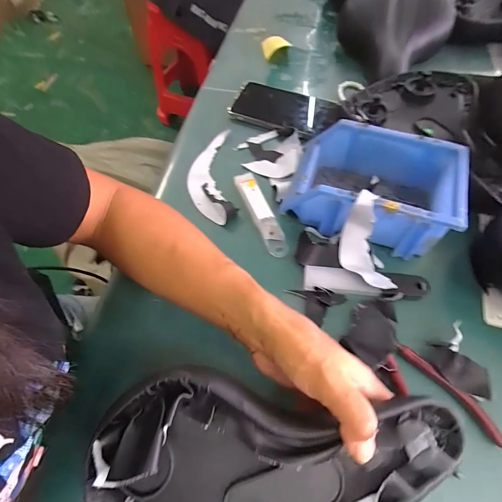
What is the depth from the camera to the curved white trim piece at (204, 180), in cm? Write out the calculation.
Opposite edges: (215, 136), (224, 226)
Actual span across the view ≈ 12.0 cm
Span in the image = sqrt((224 - 215)^2 + (226 - 136)^2) = 90 px
Focal length ≈ 320 px
Depth = focal length * actual span / span in the image = 320 * 12.0 / 90 = 42.7 cm
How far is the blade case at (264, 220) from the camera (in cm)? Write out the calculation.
Opposite edges: (241, 174), (283, 256)
Actual span across the view ≈ 11.5 cm
Span in the image = sqrt((283 - 241)^2 + (256 - 174)^2) = 92 px
Depth = focal length * actual span / span in the image = 320 * 11.5 / 92 = 40.0 cm
